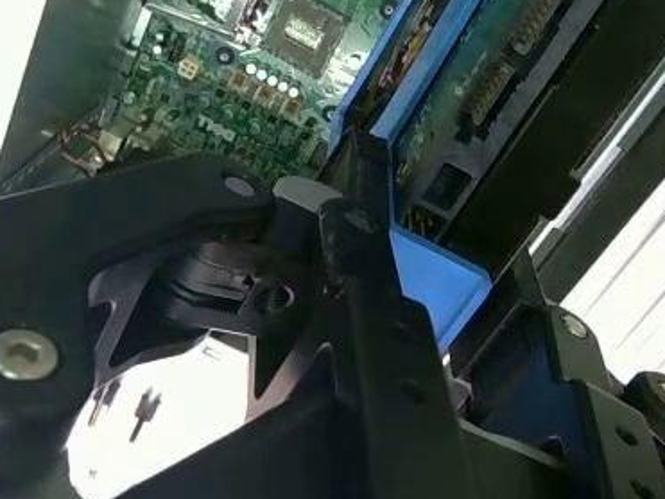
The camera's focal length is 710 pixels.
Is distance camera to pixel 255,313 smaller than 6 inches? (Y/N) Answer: Y
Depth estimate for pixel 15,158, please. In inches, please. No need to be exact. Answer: It's about 14 inches away.
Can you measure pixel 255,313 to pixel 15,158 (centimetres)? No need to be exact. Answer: Approximately 29 centimetres.
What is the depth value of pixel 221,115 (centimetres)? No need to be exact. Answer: Roughly 46 centimetres.
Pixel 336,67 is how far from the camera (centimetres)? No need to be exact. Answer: Its depth is about 44 centimetres.
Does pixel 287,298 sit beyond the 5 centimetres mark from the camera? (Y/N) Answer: Y
